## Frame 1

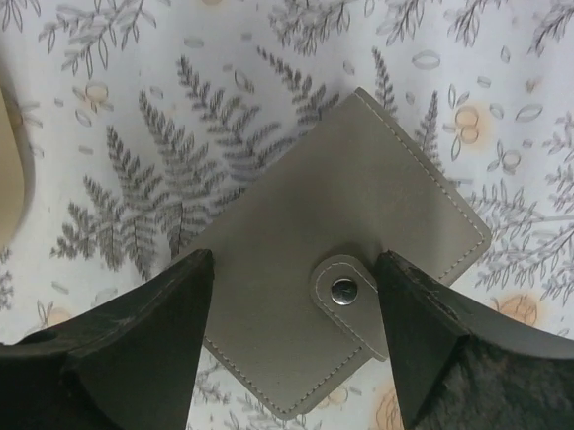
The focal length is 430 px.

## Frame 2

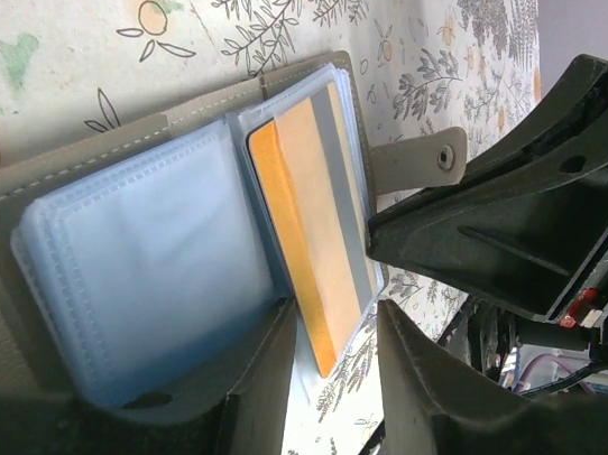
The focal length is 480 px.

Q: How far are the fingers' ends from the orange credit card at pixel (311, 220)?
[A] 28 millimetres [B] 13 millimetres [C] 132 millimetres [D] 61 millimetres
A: [A]
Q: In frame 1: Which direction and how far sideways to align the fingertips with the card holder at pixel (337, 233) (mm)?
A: Right 15 millimetres
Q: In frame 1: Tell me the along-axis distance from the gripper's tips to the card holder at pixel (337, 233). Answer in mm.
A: 6 millimetres
